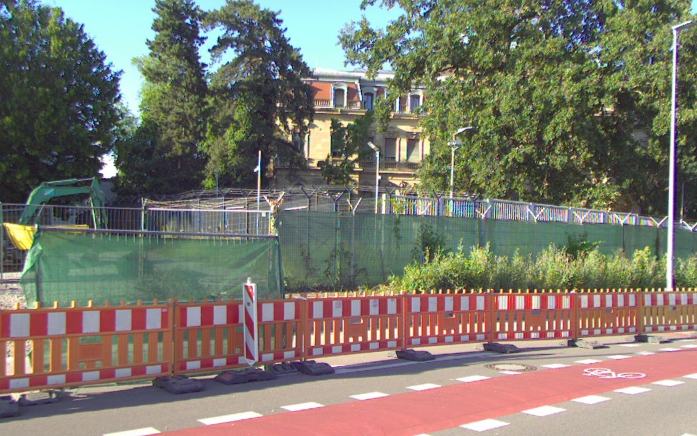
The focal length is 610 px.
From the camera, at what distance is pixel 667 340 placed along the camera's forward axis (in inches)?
526

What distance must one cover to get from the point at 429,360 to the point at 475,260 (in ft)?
23.5

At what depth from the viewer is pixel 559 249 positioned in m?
21.6

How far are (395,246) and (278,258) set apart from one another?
12.2 ft

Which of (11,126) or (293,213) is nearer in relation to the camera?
(293,213)

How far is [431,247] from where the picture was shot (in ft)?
59.0

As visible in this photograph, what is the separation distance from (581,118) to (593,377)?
2562 centimetres

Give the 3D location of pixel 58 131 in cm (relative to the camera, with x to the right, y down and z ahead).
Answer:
(-1391, -402, 2853)

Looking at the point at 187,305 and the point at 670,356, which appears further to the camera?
the point at 670,356

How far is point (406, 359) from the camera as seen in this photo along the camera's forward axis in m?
9.93

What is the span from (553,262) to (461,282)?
3731mm

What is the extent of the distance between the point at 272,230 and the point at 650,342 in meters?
8.57

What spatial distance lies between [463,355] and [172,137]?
40.8 metres

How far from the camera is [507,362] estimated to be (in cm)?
979

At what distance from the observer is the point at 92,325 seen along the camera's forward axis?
6993mm

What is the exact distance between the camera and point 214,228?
23.1m

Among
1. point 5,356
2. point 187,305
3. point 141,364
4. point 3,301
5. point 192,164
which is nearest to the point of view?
point 141,364

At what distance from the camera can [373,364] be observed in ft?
30.8

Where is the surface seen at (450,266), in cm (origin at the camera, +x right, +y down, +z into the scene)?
(253, 120, 1566)

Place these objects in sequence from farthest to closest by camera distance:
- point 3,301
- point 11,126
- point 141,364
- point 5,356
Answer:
point 11,126, point 3,301, point 5,356, point 141,364

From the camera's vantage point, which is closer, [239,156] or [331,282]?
[331,282]

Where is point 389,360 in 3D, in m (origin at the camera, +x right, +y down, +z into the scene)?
(0.65, 2.22, 9.81)

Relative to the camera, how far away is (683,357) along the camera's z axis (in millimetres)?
10755
